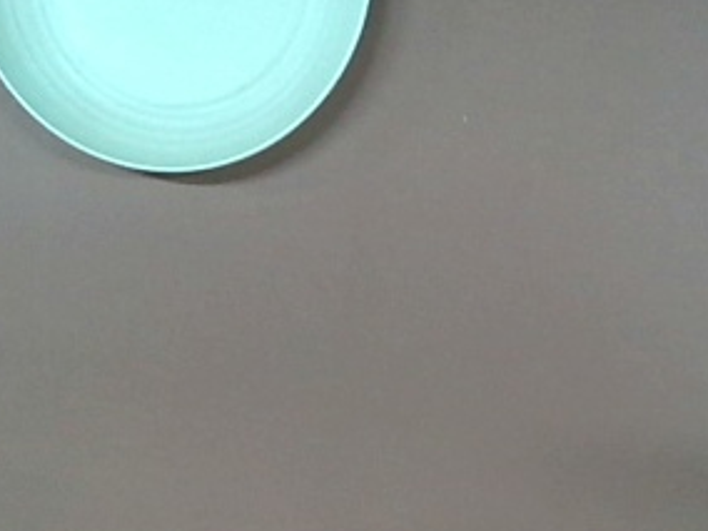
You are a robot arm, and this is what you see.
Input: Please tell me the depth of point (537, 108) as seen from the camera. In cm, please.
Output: 56.7 cm
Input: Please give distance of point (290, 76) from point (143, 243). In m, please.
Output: 0.132 m
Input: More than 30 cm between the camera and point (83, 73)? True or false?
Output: True
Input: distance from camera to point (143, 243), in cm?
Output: 58.5 cm
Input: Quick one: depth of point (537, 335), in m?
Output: 0.575 m
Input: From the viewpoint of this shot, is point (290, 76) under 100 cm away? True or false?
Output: True
